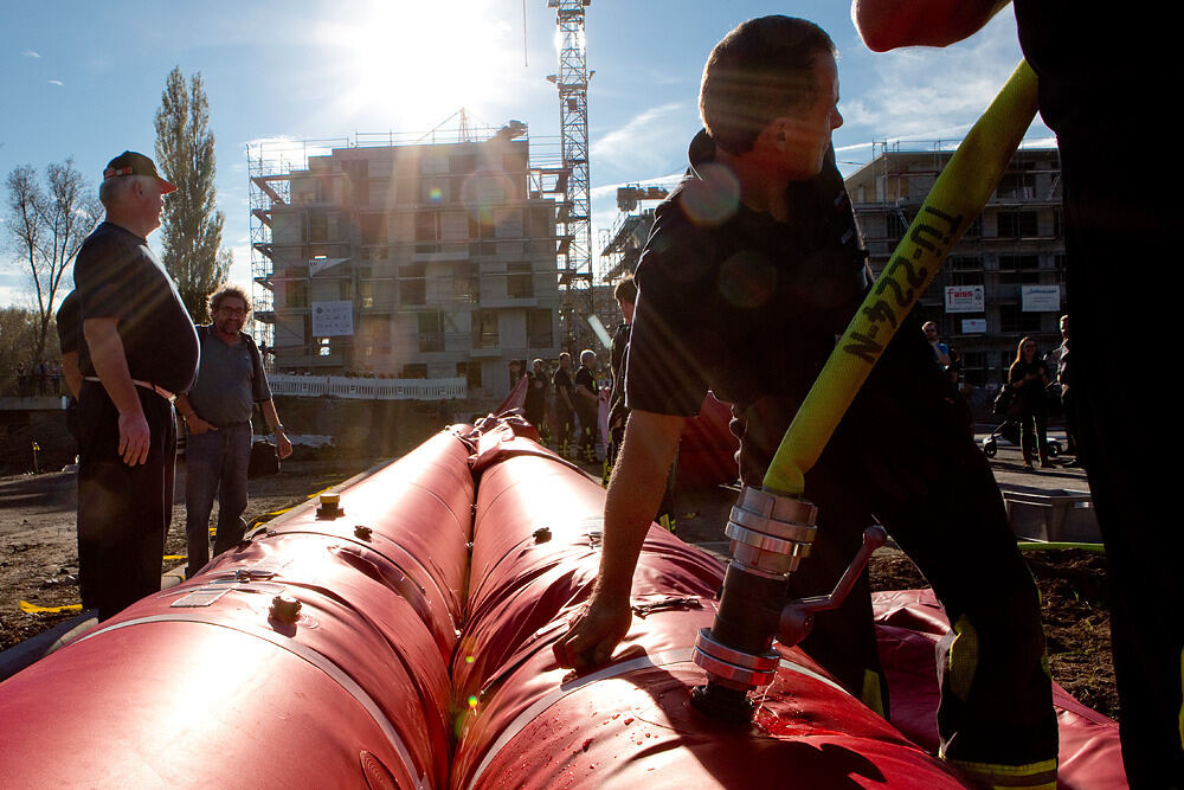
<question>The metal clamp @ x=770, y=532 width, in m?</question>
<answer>About 0.104 m</answer>
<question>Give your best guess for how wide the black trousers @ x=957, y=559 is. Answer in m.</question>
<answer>About 0.370 m</answer>
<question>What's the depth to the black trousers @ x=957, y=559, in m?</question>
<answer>About 1.471 m</answer>
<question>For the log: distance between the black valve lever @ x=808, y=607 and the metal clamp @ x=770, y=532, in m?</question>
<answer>About 0.113 m</answer>
